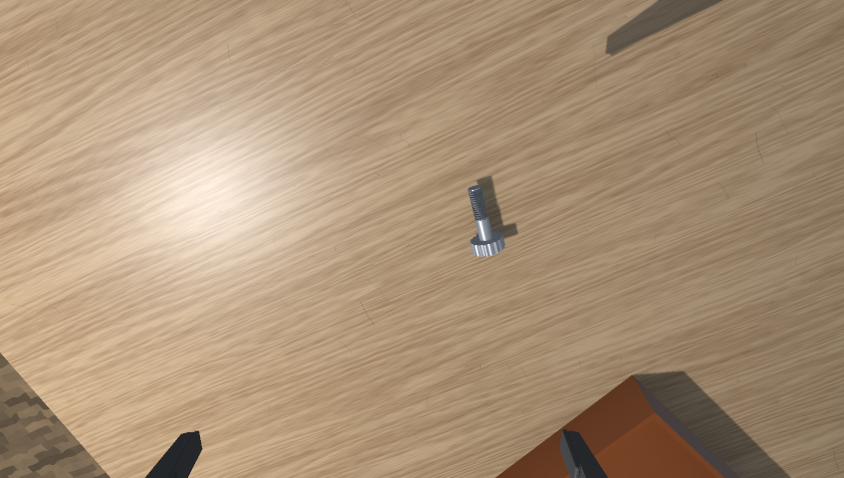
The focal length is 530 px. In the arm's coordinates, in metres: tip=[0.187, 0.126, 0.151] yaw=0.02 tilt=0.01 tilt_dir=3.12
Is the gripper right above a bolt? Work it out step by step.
Bolt: at (485, 232)
Where the gripper would land: (406, 197)
Offset right in the image: about 0.055 m
Offset up in the image: about -0.020 m
Image right, in the arm's axes = (cos(yaw), sin(yaw)) = (cos(0.02), sin(0.02)) = (1.000, 0.020)
Image up, in the arm's axes = (-sin(yaw), cos(yaw)) = (-0.020, 1.000)
Move = offset right * image right + offset up * image up = 0.055 * (1.000, 0.020) + (-0.020) * (-0.020, 1.000) = (0.055, -0.019) m
Goal = tip + move = (0.187, 0.126) + (0.055, -0.019) = (0.242, 0.107) m
Length of the move = sqrt(0.055^2 + (-0.019)^2) = 0.058 m
Lined up (within 0.02 m)? 0.058 >= 0.02, so no
